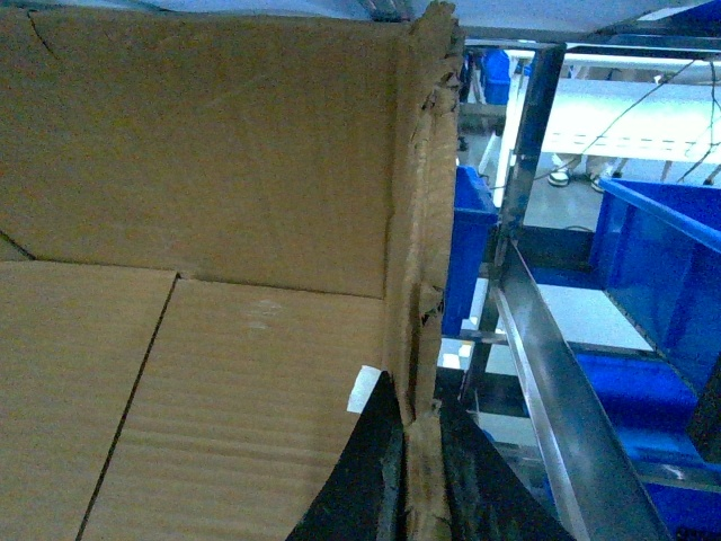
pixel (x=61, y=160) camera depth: 0.237m
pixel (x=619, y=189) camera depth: 0.721m
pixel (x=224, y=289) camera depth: 0.302m
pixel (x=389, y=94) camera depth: 0.179m
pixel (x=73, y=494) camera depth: 0.233m
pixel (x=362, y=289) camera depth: 0.295m
